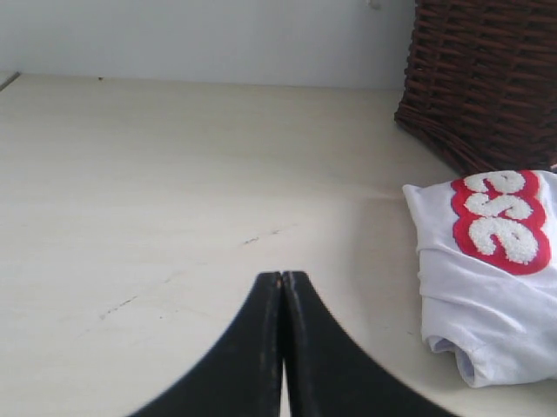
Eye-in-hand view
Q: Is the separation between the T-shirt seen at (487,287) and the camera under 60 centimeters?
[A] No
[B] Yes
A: [B]
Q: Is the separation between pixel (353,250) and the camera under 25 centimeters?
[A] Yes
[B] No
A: [B]
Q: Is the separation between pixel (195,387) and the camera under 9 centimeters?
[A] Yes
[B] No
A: [A]
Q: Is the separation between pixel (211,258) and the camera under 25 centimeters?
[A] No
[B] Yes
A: [A]
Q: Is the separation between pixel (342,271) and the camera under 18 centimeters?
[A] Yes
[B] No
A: [B]
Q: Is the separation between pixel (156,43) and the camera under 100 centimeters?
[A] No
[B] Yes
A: [B]
